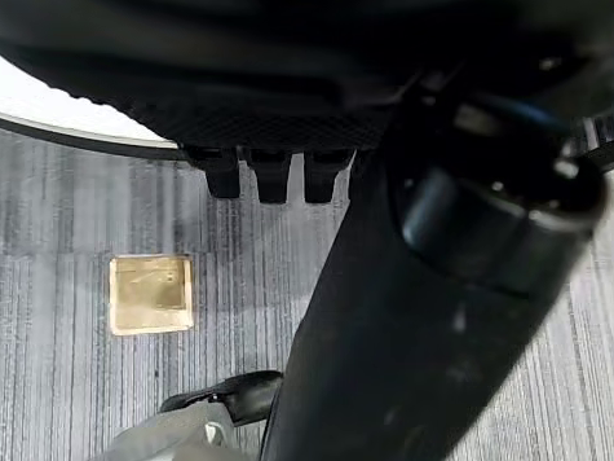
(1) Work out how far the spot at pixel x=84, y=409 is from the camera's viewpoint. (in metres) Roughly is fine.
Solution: 0.56
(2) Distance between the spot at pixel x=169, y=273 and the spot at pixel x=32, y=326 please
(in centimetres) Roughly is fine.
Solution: 21
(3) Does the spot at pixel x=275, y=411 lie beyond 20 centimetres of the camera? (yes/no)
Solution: no
